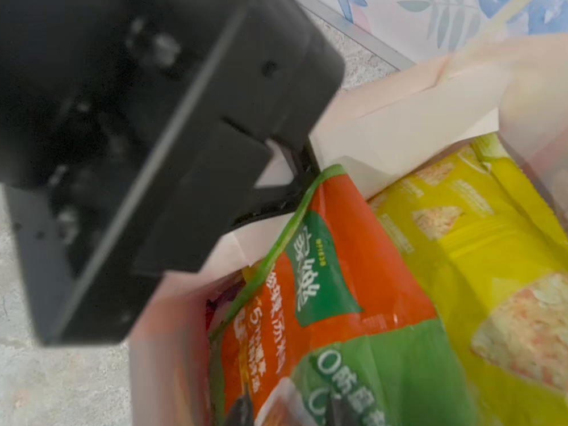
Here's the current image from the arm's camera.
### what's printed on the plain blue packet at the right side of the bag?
that packet is yellow, with food pictures on it

### If you measured straight from the point at (429, 4) to the flat yellow snack packet at (535, 308) with a ruler, what would you get? Report lengths in cm. Reply in plain English.
approx 41.5 centimetres

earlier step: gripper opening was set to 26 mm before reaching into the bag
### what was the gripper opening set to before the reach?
26 mm

### Tell me how much more distant the point at (429, 4) is than the flat yellow snack packet at (535, 308). Report lengths in cm. Reply in plain English.
31.4 centimetres more distance.

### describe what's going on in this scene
a wrist or gripper camera is looking down into an open, pale bag holding colourful food packets. a dark gripper part fills the upper left, and a speckled grey surface shows around the bag.

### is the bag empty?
no, there are packets in it

